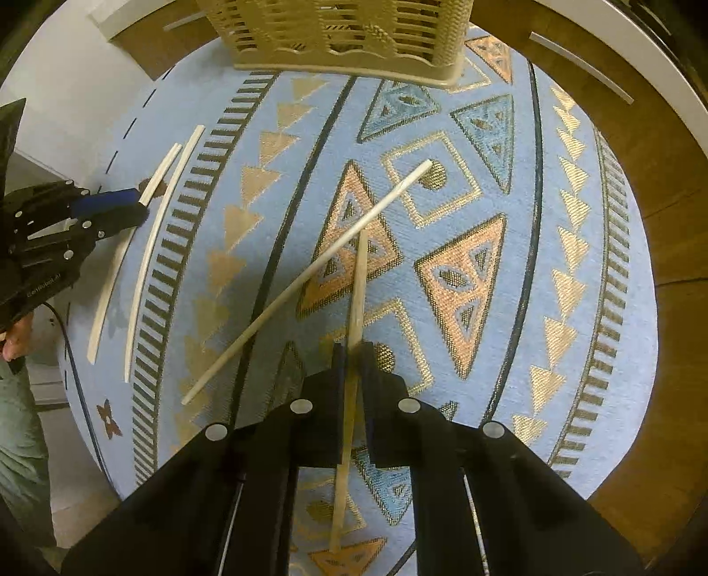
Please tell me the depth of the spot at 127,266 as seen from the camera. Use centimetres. 15.3 cm
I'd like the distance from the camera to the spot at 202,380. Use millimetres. 137 mm
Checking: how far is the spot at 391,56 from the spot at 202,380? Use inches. 9.1 in
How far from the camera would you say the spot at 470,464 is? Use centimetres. 6.1 cm
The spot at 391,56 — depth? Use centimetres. 12.4 cm
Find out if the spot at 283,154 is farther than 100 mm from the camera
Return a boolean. True
